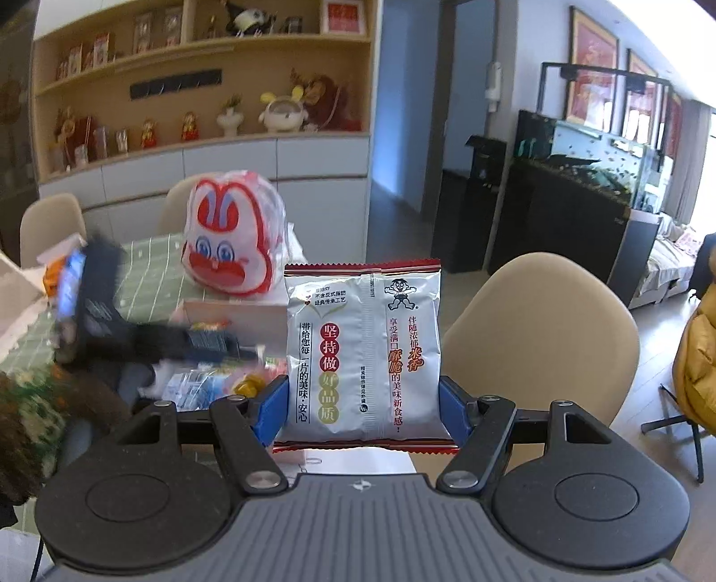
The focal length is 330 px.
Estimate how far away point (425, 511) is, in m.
0.048
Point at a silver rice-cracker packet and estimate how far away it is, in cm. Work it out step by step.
Position in the image: (365, 352)
Edge pixels: (288, 356), (440, 350)
Size in pixels = √((440 - 288)² + (356 - 350)²) = 152 px
True size ≈ 6.1 cm
Depth = focal length × true size / size in pixels = 330 × 6.1 / 152 = 13.2 cm
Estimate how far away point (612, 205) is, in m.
1.317
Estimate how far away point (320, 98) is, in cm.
145.6
